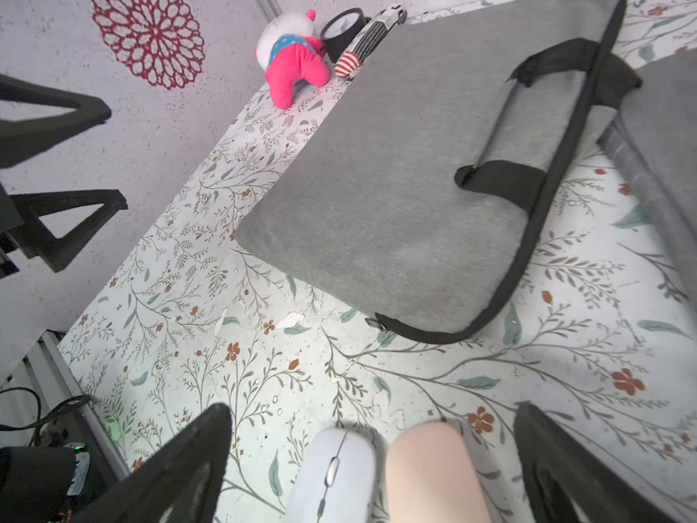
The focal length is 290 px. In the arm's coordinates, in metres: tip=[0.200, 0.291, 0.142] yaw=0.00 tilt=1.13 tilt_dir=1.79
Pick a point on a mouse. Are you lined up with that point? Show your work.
Mouse: pixel (334, 476)
Going straight down, the gripper lands at: (455, 452)
Error right in the picture ~ -0.077 m
Error up in the picture ~ -0.012 m
Picture right, in the arm's axes = (cos(yaw), sin(yaw)) = (cos(0.00), sin(0.00)) = (1.000, 0.000)
Picture up, in the arm's axes = (-sin(yaw), cos(yaw)) = (0.000, 1.000)
Move = error right * picture right + error up * picture up = -0.077 * (1.000, 0.000) + (-0.012) * (0.000, 1.000) = (-0.077, -0.012) m
Target = tip + move = (0.200, 0.291) + (-0.077, -0.012) = (0.123, 0.279) m
Distance to move = sqrt((-0.077)**2 + (-0.012)**2) = 0.078 m
Lined up (within 0.02 m)? 0.078 >= 0.02, so no
